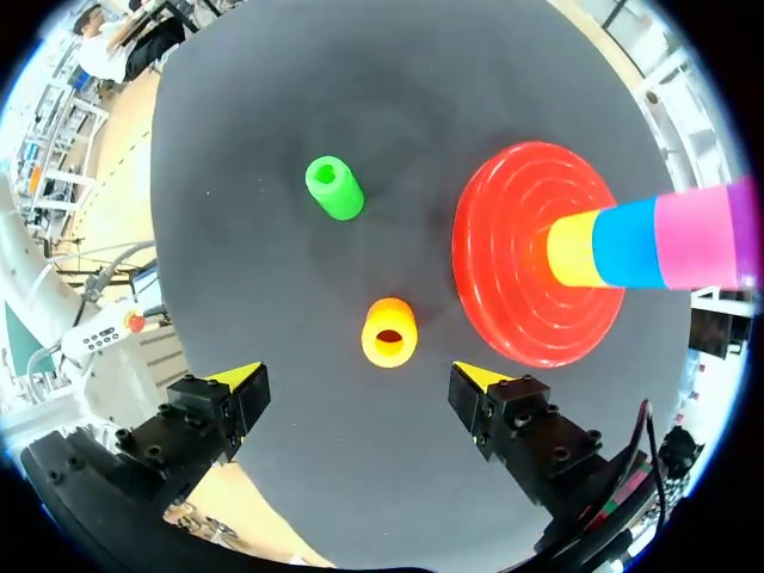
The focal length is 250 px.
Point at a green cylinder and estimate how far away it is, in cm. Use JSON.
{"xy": [332, 185], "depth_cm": 12.0}
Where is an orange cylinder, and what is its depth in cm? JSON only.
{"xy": [377, 339], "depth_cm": 12.3}
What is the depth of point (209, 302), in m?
0.187
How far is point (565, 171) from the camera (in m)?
0.129
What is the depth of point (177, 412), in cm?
5.7
